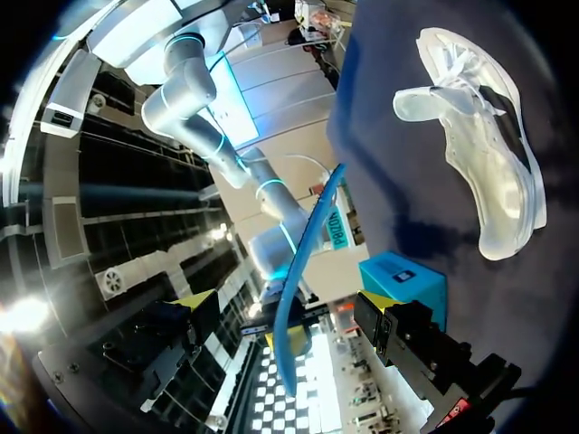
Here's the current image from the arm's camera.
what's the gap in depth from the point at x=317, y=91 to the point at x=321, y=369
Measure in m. 3.36 m
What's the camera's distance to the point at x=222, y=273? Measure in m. 6.81 m
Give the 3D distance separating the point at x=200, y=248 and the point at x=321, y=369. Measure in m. 6.20 m
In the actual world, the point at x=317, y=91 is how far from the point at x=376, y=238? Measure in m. 2.12 m
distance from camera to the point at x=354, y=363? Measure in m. 5.17 m
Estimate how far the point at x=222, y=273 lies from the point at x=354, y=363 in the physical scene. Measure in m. 6.04 m
